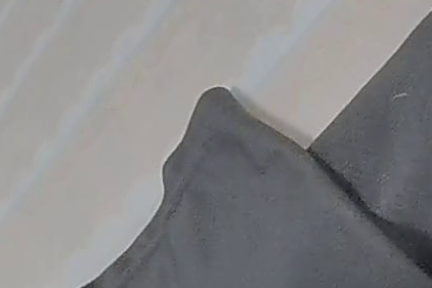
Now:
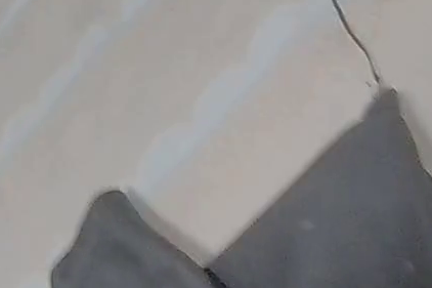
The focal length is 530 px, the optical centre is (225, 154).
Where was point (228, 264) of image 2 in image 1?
[329, 143]
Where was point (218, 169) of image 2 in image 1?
[318, 61]
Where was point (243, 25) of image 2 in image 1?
out of view
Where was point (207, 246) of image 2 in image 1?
[309, 130]
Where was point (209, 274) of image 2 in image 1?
[311, 154]
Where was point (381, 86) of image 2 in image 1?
out of view
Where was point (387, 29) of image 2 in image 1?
out of view
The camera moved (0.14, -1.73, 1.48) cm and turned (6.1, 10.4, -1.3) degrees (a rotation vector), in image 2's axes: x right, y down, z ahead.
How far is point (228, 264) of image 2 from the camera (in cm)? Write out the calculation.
In image 1: (329, 143)
Lens distortion: small
Without the rotation = (329, 143) rotated by (-6.1, -10.4, 1.3) degrees = (231, 201)
Shift in y = 201 - 264 = -63 px
Pixels from centre = 201 - 154 = 47 px
Depth = (focal length * move down - pixels from centre * move ahead) / shift = (530 * (-1.73) - 47 * 1.48) / (-63) = (-916.9 - 69.56) / (-63) = -986.46 / (-63) = 15.7 cm
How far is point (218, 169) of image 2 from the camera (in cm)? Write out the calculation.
In image 1: (318, 61)
Lens distortion: small
Without the rotation = (318, 61) rotated by (-6.1, -10.4, 1.3) degrees = (222, 120)
Shift in y = 120 - 169 = -49 px
Pixels from centre = 120 - 154 = -34 px
Depth = (focal length * move down - pixels from centre * move ahead) / shift = (530 * (-1.73) - (-34) * 1.48) / (-49) = (-916.9 - (-50.32)) / (-49) = -866.58 / (-49) = 17.7 cm
